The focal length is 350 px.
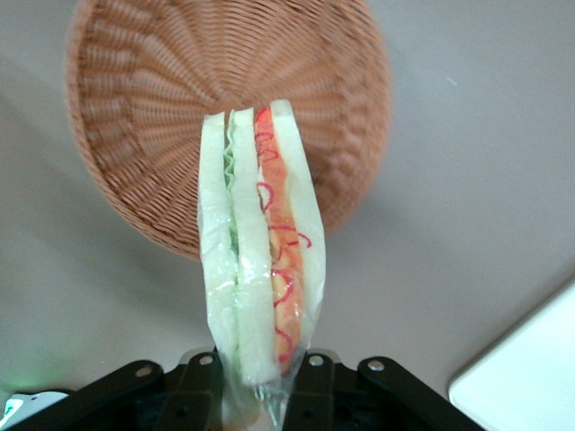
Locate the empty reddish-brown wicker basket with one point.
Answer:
[143, 134]

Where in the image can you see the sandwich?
(260, 260)

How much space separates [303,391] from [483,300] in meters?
0.37

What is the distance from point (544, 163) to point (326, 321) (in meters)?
0.29

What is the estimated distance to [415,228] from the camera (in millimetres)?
377

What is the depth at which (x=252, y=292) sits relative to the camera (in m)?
0.13

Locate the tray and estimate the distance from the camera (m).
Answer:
(530, 377), 0.417 m

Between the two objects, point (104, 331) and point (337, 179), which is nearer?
point (337, 179)

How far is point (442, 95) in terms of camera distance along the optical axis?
0.33 meters

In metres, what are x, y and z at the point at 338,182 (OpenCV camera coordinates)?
(0.046, -0.036, 0.334)

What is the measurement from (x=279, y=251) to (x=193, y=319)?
352 millimetres

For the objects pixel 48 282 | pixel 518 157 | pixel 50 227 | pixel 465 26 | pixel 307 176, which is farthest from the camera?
pixel 48 282

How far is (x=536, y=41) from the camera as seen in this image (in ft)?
1.00

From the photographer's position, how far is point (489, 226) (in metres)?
0.37

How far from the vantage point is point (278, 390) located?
0.13 metres

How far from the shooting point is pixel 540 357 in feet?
1.33

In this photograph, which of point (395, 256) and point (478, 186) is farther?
point (395, 256)

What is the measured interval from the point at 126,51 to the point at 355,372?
0.35 meters

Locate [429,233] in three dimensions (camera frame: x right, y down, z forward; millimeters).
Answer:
(151, 15, 377)

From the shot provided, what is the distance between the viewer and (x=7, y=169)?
410 mm
